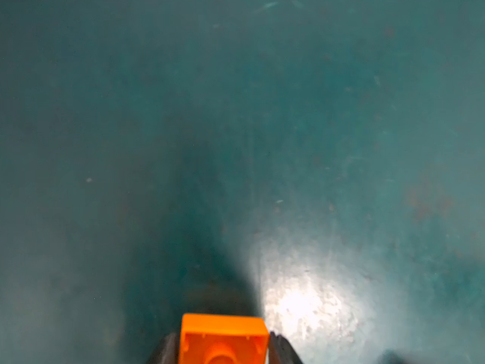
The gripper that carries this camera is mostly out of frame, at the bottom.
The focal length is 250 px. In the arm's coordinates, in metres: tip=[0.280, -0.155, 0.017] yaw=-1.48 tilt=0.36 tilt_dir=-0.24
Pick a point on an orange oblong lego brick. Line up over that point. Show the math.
Orange oblong lego brick: pixel (223, 343)
Where the gripper would land: (225, 351)
Offset right in the picture ≈ -0.002 m
Offset up in the picture ≈ 0.010 m
Picture right, in the arm's axes = (cos(yaw), sin(yaw)) = (cos(-1.48), sin(-1.48)) = (0.091, -0.996)
Picture up, in the arm's axes = (-sin(yaw), cos(yaw)) = (0.996, 0.091)
Move = offset right · picture right + offset up · picture up = -0.002 · (0.091, -0.996) + 0.010 · (0.996, 0.091) = (0.010, 0.003) m
Target = tip + move = (0.280, -0.155) + (0.010, 0.003) = (0.290, -0.152) m
Distance to move = √(0.010² + 0.003²) = 0.010 m
Lined up to begin with (within 0.02 m)? 0.010 < 0.02, so yes
